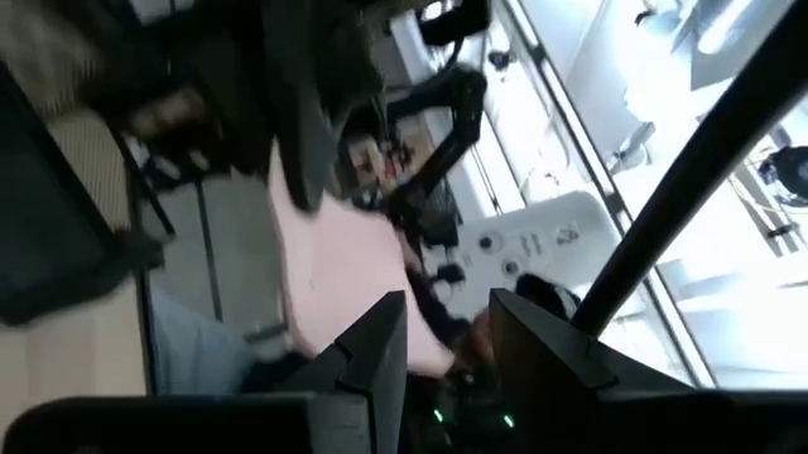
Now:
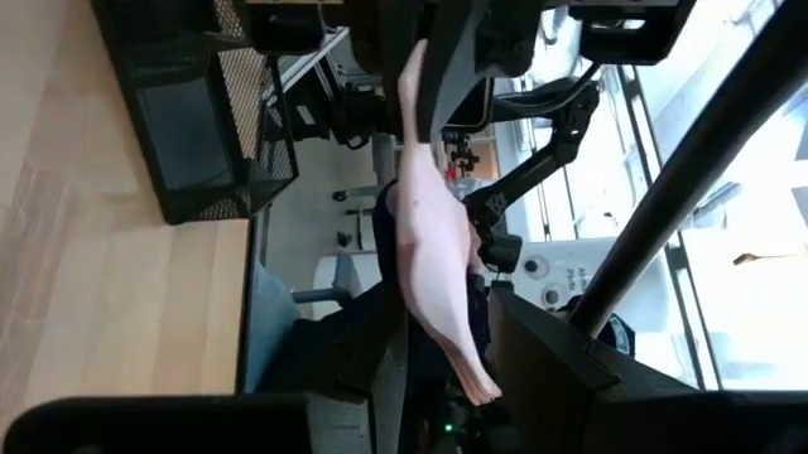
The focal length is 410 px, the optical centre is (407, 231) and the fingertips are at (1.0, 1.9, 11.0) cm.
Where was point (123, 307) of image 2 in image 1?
out of view
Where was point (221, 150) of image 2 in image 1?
[82, 231]
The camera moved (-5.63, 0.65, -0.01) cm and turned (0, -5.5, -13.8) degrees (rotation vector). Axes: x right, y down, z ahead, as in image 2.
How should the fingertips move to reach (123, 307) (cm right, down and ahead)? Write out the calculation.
In image 1: out of view, so can't triangulate
Depth: about 20.8 cm
Right of the camera: about -14.6 cm
Down from the camera: about 3.9 cm
From the fingertips = (right, down, depth) - fingertips = (-14.6, 3.9, 20.8) - (1.0, 1.9, 11.0) = (-15.6, 2.0, 9.8) cm
Between the fingers? no
